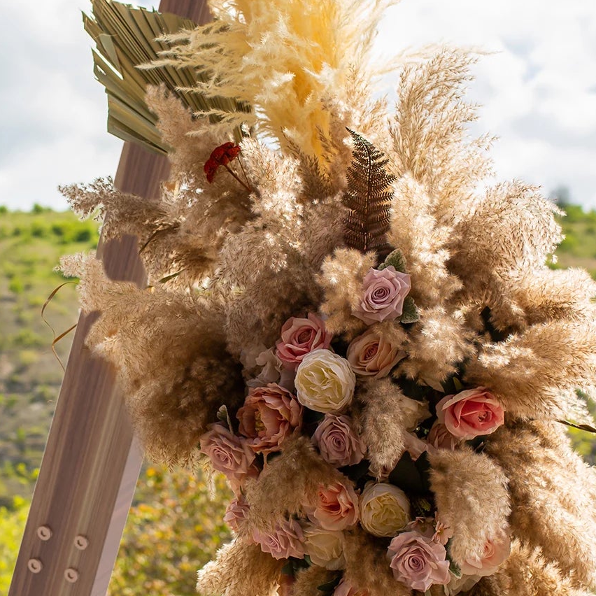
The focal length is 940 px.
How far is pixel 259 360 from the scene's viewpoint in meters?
0.97

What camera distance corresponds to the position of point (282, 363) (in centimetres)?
95

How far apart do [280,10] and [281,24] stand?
3 centimetres

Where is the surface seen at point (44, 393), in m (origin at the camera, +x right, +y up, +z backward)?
(-2.20, -0.83, -8.03)

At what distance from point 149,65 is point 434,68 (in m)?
0.33

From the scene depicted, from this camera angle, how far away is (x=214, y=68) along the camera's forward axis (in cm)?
107

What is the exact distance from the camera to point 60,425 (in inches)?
50.7

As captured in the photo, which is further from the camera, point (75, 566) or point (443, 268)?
point (75, 566)

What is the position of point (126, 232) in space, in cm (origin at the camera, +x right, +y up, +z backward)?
(-20, 8, -108)

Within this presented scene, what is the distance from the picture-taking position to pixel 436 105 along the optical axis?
3.24 ft

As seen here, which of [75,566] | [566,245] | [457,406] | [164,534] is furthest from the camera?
[566,245]

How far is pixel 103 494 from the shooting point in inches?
49.8

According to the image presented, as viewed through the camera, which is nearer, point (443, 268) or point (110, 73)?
point (443, 268)

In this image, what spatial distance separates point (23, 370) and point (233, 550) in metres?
7.50

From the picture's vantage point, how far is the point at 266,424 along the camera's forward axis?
0.93 metres

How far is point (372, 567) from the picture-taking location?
912 millimetres

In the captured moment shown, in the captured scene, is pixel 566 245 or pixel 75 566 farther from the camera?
pixel 566 245

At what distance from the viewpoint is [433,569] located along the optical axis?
0.89 metres

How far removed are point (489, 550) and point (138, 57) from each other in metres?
0.73

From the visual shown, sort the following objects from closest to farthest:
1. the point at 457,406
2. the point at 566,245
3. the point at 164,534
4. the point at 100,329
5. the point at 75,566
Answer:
1. the point at 457,406
2. the point at 100,329
3. the point at 75,566
4. the point at 164,534
5. the point at 566,245

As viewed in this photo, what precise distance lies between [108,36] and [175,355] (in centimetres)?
45

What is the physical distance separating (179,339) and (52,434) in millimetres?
399

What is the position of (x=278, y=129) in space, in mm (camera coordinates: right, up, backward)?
(-22, 187, -1035)
